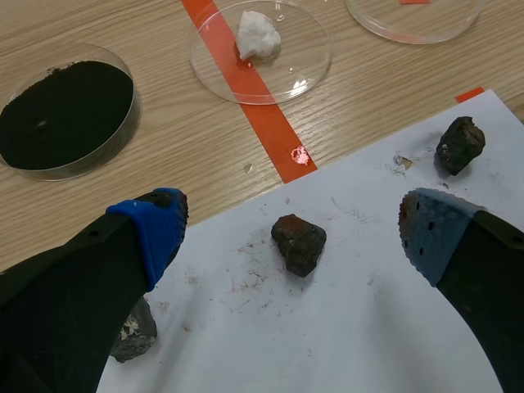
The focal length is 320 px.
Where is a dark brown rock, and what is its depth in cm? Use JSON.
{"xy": [299, 243], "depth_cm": 14.1}
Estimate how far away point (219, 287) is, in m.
0.151
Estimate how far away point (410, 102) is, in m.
0.190
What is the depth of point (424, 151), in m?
0.176
